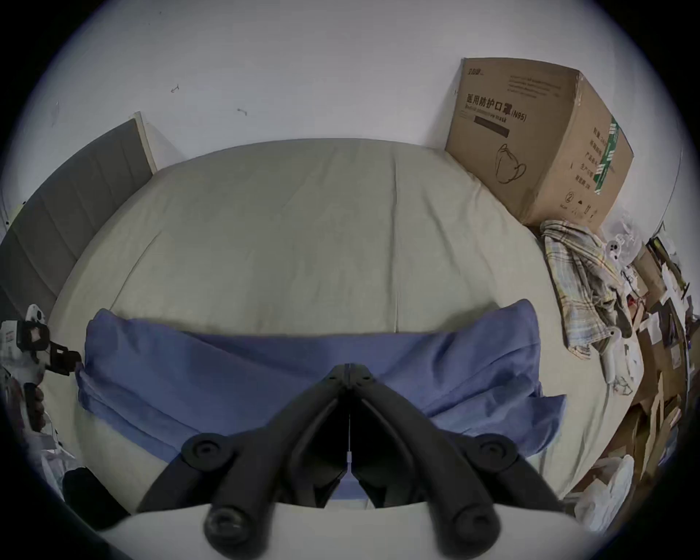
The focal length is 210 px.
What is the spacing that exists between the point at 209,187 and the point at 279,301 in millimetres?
455

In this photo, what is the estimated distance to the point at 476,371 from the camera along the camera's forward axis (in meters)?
0.181

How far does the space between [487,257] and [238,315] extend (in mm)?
408

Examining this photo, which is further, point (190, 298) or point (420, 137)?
point (420, 137)

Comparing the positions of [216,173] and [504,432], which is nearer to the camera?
[504,432]

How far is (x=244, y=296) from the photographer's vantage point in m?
0.246

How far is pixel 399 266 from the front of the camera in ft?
0.957

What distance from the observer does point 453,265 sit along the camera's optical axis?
302 millimetres

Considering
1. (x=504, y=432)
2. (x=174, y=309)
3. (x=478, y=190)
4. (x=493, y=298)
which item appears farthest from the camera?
(x=478, y=190)

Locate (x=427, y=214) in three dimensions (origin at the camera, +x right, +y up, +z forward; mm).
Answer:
(156, 132, 386)

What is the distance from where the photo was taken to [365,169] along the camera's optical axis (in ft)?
1.682

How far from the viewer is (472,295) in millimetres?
267

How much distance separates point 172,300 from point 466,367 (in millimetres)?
391

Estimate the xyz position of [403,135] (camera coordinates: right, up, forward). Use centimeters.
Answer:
(24.2, 64.9, 76.4)

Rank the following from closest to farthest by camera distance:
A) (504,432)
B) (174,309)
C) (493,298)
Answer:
1. (504,432)
2. (174,309)
3. (493,298)

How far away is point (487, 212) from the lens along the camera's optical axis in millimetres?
432

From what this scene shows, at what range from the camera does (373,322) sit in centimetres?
23.5

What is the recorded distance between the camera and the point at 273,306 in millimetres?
241

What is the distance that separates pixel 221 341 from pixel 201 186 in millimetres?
512

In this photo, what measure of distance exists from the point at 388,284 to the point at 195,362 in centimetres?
26.1

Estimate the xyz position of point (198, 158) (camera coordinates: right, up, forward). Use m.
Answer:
(-0.710, 0.574, 0.687)

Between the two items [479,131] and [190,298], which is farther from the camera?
[479,131]

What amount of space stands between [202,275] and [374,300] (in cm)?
25.5
